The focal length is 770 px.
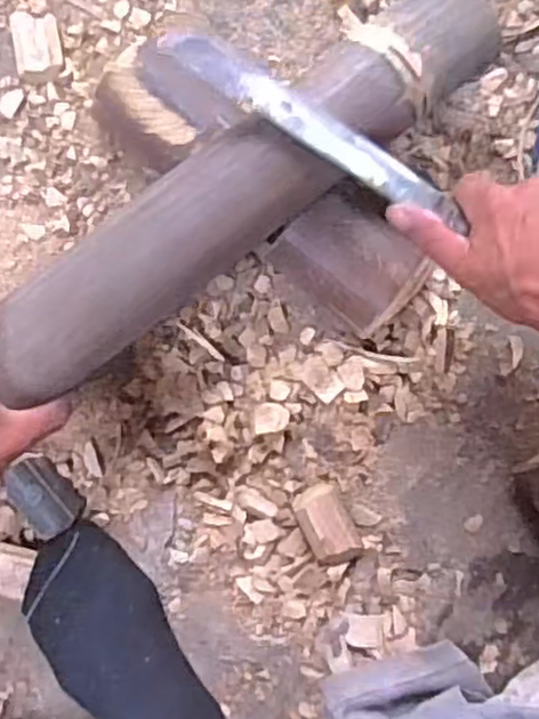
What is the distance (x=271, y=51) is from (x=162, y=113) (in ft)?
0.396

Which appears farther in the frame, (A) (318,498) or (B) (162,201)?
(A) (318,498)

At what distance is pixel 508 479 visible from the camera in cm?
61.8

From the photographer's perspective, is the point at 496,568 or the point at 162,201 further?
the point at 496,568

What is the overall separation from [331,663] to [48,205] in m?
0.426

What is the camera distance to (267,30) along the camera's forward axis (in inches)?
24.30

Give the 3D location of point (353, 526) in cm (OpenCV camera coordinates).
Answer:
(6.5, 13.0, 61.2)

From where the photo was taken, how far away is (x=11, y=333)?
48.4 cm

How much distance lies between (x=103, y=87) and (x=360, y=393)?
0.305 m

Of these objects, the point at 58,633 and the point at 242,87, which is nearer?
the point at 242,87

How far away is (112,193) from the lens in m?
0.615

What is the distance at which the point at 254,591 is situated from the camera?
0.620 m

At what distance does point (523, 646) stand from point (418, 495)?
0.138m

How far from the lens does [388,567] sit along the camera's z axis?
0.614 m

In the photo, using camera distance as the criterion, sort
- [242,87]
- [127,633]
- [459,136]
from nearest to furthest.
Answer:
[242,87]
[127,633]
[459,136]

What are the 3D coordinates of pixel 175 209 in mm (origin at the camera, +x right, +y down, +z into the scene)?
(-63, -100, 502)

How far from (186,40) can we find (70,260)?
0.165 m

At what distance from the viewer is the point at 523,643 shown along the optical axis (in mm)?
611

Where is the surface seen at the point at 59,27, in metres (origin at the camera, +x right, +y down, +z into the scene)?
(-0.173, -0.273, 0.610)

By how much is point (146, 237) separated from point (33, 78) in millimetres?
215

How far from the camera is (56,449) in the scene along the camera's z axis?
0.606 meters

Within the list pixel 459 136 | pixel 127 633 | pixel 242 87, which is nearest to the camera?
pixel 242 87

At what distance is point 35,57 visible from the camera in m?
0.605
